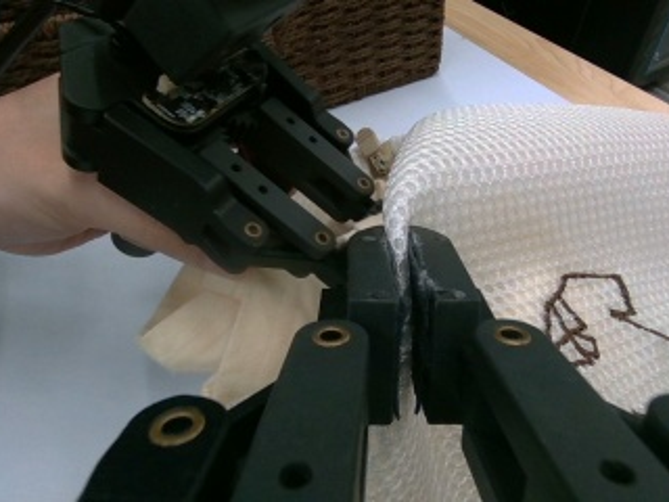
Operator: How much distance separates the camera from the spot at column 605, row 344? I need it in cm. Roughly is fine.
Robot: 17
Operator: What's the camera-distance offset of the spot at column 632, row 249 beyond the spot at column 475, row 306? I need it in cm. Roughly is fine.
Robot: 11
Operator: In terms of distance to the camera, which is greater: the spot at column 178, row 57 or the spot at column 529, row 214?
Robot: spot at column 529, row 214
